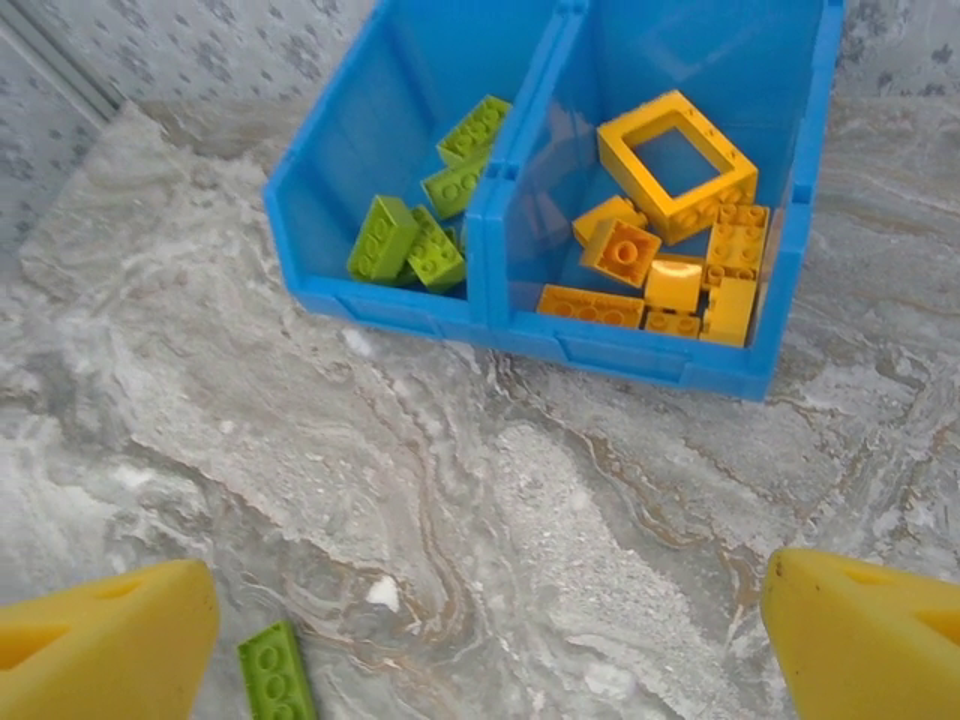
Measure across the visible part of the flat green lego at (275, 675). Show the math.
Real size ≈ 3.7 cm
Edge pixels: (245, 683), (305, 668)
Apparent size = √((305 - 245)² + (683 - 668)²) = 62 px
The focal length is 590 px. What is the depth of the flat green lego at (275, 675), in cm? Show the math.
Depth = focal length × real size / apparent size = 590 × 3.7 / 62 = 35.2 cm
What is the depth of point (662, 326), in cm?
35.6
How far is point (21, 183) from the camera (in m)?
0.65
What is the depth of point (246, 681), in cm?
33.0
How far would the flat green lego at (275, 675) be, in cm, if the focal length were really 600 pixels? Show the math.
Depth = focal length × real size / apparent size = 600 × 3.7 / 62 = 35.8 cm
